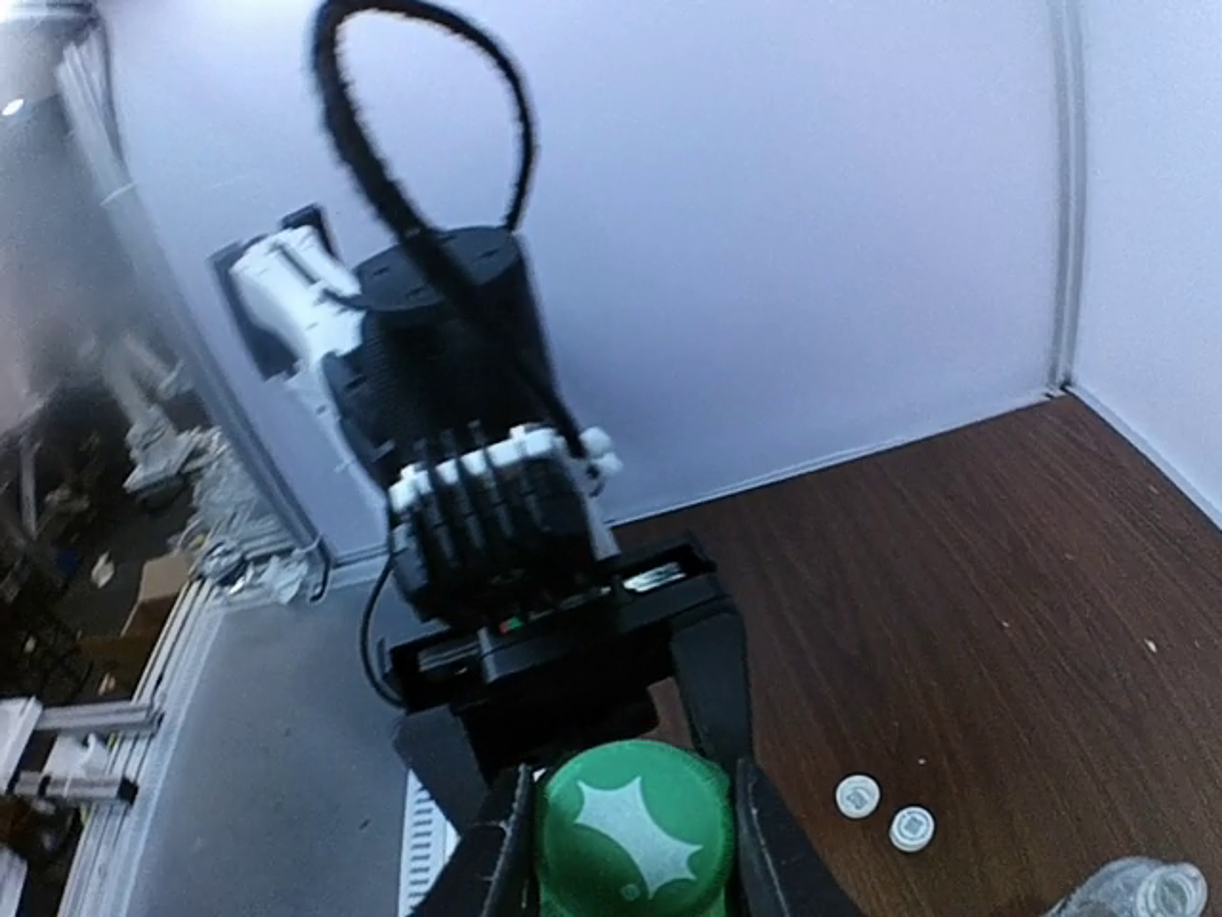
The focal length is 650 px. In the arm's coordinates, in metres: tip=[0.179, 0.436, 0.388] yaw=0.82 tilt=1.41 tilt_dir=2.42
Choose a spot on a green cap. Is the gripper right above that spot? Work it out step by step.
Green cap: at (634, 830)
Going straight down, the gripper lands at: (630, 802)
Gap right in the image: about 0.003 m
Gap up in the image: about -0.009 m
Image right, in the arm's axes = (cos(yaw), sin(yaw)) = (cos(0.82), sin(0.82)) = (0.682, 0.731)
Image up, in the arm's axes = (-sin(yaw), cos(yaw)) = (-0.731, 0.682)
Move = gap right * image right + gap up * image up = 0.003 * (0.682, 0.731) + (-0.009) * (-0.731, 0.682) = (0.009, -0.004) m
New position = tip + move = (0.179, 0.436) + (0.009, -0.004) = (0.188, 0.432) m
Length of the move = sqrt(0.009^2 + (-0.004)^2) = 0.010 m
Lined up (within 0.02 m)? 0.010 < 0.02, so yes
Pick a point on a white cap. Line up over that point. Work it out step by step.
White cap: at (860, 793)
Going straight down, the gripper lands at: (630, 802)
Gap right in the image: about 0.088 m
Gap up in the image: about 0.157 m
Image right, in the arm's axes = (cos(yaw), sin(yaw)) = (cos(0.82), sin(0.82)) = (0.682, 0.731)
Image up, in the arm's axes = (-sin(yaw), cos(yaw)) = (-0.731, 0.682)
Move = gap right * image right + gap up * image up = 0.088 * (0.682, 0.731) + 0.157 * (-0.731, 0.682) = (-0.055, 0.171) m
New position = tip + move = (0.179, 0.436) + (-0.055, 0.171) = (0.124, 0.607) m
Length of the move = sqrt((-0.055)^2 + 0.171^2) = 0.180 m
Lined up already (within 0.02 m)? 0.180 >= 0.02, so no
